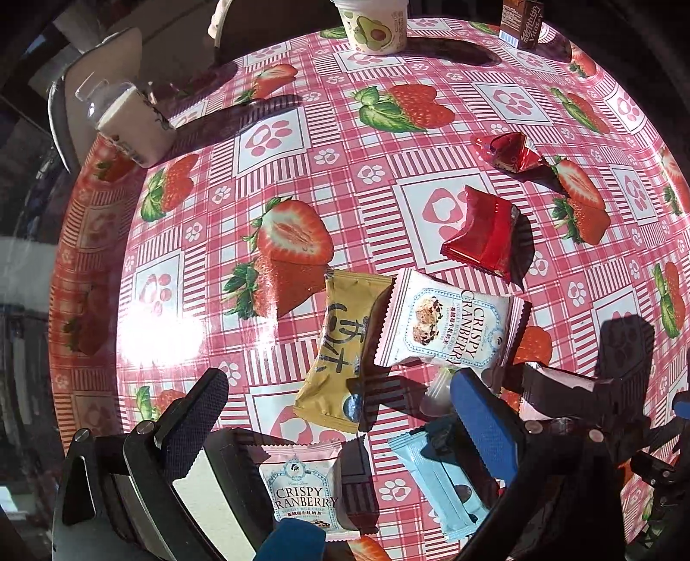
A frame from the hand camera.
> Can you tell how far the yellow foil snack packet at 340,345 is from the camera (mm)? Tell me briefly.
Looks like 149 mm.
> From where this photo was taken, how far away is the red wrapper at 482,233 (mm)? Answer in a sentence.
That's 139 mm.
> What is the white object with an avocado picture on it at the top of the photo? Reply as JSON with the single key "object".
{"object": "tub"}
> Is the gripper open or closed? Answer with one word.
Open
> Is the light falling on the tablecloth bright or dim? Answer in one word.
Bright
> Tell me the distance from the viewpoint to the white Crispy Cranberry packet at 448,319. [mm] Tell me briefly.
About 136 mm.
